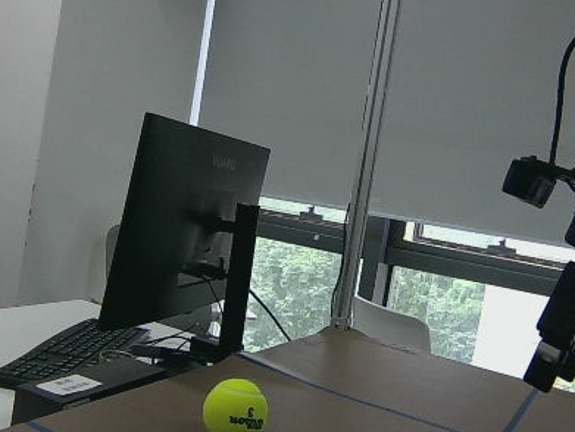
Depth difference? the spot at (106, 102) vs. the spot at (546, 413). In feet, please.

4.7 feet.

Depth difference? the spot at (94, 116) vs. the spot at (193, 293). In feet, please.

4.0 feet.

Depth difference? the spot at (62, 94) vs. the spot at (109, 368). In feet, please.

4.1 feet.

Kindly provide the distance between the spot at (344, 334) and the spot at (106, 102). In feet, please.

4.9 feet.

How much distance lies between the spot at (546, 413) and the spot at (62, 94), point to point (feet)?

5.9 feet.

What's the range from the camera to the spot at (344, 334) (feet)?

4.4 feet.

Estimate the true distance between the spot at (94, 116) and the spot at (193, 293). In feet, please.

4.7 feet.

